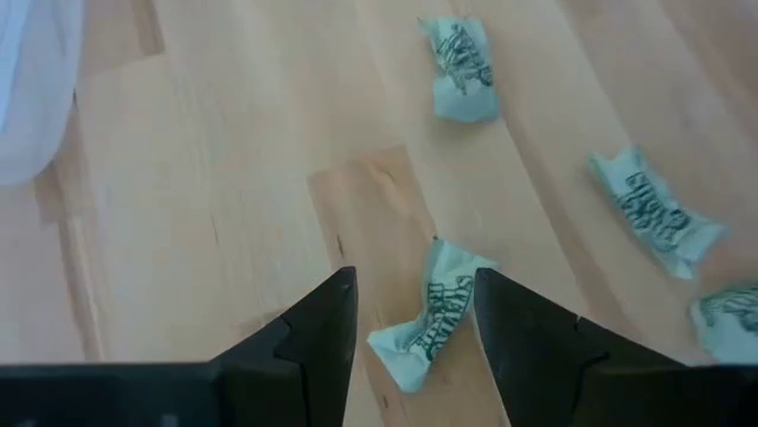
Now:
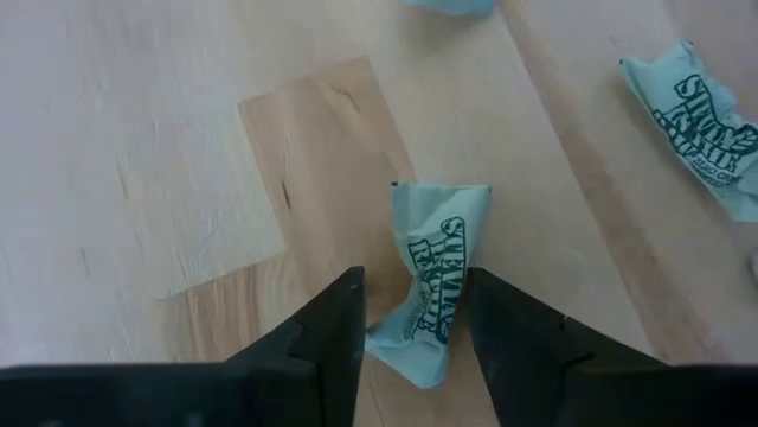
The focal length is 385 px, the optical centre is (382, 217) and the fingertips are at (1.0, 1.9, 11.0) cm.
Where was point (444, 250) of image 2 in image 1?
[453, 296]
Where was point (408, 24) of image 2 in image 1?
[434, 124]
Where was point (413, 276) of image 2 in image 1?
[424, 306]
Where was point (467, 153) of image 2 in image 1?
[477, 222]
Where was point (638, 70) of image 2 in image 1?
[602, 166]
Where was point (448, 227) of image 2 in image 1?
[461, 281]
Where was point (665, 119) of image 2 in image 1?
[621, 201]
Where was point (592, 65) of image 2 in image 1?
[569, 159]
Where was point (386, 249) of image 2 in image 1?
[412, 289]
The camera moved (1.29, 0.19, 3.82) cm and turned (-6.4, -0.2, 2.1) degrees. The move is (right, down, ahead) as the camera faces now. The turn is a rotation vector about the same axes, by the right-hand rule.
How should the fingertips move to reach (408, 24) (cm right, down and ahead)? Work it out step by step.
Match in image 1: (434, 124)
Lens distortion: small
Without the rotation = (434, 124) rotated by (6.4, 0.2, -2.1) degrees = (433, 75)
Parallax in y = 75 − 24 = 51 px
Pixels from centre = 75 − 217 = -142 px
Depth = (focal length × move down − pixels from centre × move ahead) ÷ parallax = (385 × 0.19 − (-142) × 3.82) ÷ 51 = (73.15 − (-542.44)) ÷ 51 = 615.59 ÷ 51 = 12.1 cm
Right of the camera = (x − centre x) × depth ÷ focal length = (408 − 382) × 12.1 ÷ 385 = 0.8 cm
Down from the camera = (y − centre y) × depth ÷ focal length = (24 − 217) × 12.1 ÷ 385 = -6.1 cm
Offset = (right, down, depth) − fingertips = (0.8, -6.1, 12.1) − (1.0, 1.9, 11.0) = (-0.2, -8.0, 1.1) cm
Between the fingers? no
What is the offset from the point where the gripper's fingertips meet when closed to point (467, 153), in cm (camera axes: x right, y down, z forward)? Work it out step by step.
Match in image 1: (477, 222)
Lens distortion: small
Without the rotation = (477, 222) rotated by (6.4, 0.2, -2.1) degrees = (478, 175)
Parallax in y = 175 − 153 = 22 px
Pixels from centre = 175 − 217 = -42 px
Depth = (focal length × move down − pixels from centre × move ahead) ÷ parallax = (385 × 0.19 − (-42) × 3.82) ÷ 22 = (73.15 − (-160.44)) ÷ 22 = 233.59 ÷ 22 = 10.6 cm
Right of the camera = (x − centre x) × depth ÷ focal length = (467 − 382) × 10.6 ÷ 385 = 2.3 cm
Down from the camera = (y − centre y) × depth ÷ focal length = (153 − 217) × 10.6 ÷ 385 = -1.8 cm
Offset = (right, down, depth) − fingertips = (2.3, -1.8, 10.6) − (1.0, 1.9, 11.0) = (1.3, -3.7, -0.4) cm
Between the fingers? no
